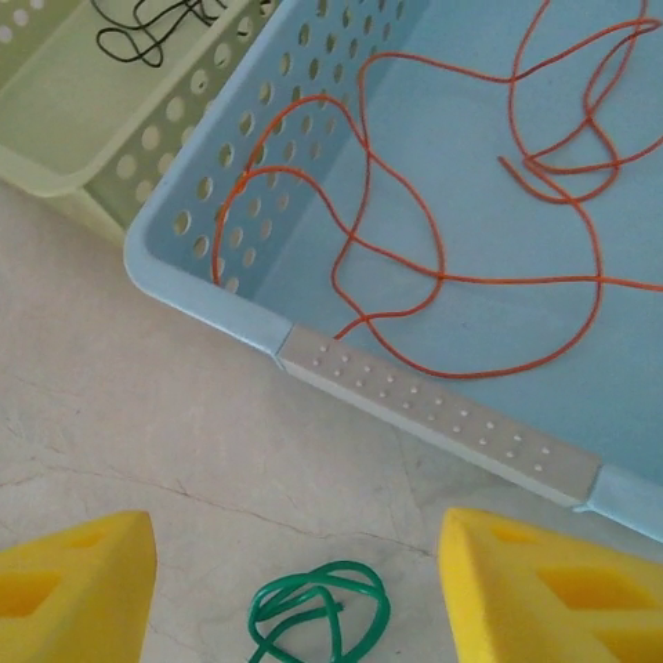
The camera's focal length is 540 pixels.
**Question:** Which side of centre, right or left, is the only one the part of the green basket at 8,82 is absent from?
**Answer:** right

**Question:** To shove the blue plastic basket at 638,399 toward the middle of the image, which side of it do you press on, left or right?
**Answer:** right

